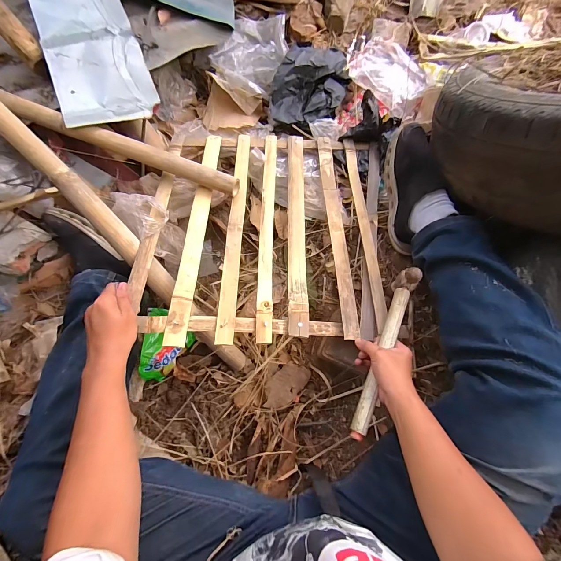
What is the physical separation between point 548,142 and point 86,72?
892 mm

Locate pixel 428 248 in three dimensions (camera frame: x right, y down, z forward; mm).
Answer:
(279, -61, 566)

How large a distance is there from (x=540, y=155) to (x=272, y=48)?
0.693 meters

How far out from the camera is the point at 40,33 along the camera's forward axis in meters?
0.694

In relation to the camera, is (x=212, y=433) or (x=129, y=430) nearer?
(x=129, y=430)

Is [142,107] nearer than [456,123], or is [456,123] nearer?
[456,123]

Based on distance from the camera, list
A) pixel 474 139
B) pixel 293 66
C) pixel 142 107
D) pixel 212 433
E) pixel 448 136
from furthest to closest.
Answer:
pixel 293 66 → pixel 142 107 → pixel 212 433 → pixel 448 136 → pixel 474 139

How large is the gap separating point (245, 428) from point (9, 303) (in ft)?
1.889

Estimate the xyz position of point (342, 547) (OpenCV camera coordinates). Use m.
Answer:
(0.060, 0.257, 0.289)

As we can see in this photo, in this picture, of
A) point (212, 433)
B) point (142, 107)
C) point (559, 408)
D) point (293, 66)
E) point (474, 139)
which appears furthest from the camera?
point (293, 66)

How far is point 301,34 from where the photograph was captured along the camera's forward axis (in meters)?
0.846

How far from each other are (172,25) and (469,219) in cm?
84.7

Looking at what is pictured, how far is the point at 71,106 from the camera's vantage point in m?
0.644

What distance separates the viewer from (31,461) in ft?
1.499

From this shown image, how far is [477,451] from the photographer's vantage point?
1.286 feet

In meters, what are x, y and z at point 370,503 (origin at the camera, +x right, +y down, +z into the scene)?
(0.129, 0.319, 0.430)

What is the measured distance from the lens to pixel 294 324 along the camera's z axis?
52.8cm

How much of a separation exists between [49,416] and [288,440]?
1.346 ft

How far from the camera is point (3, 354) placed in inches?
23.45

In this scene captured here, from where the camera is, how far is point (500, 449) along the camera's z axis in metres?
0.371

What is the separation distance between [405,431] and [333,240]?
36.1 centimetres

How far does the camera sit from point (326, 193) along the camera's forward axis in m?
0.678

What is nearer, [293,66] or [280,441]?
[280,441]
